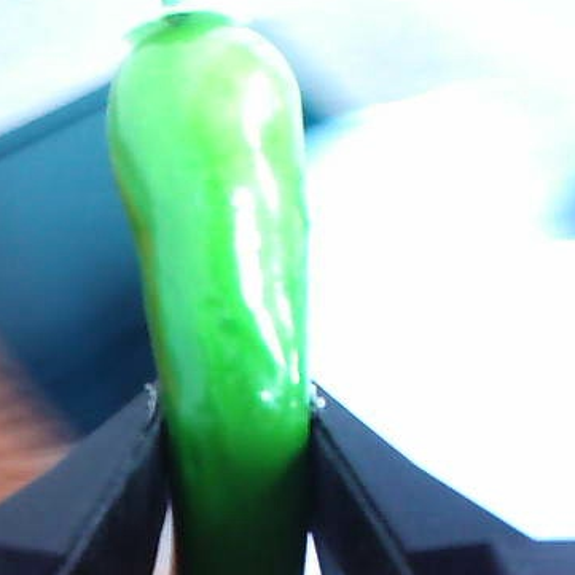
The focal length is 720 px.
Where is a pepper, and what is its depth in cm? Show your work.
Location: (207, 128)
Endpoints: (142, 282), (304, 275)
Apparent size = sqrt((304 - 142)**2 + (282 - 275)**2) = 162 px
Physical size ~ 2.6 cm
Distance = focal length * physical size / apparent size = 720 * 2.6 / 162 = 11.6 cm
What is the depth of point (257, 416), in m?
0.11
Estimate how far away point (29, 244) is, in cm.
36.8
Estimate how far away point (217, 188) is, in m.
0.11
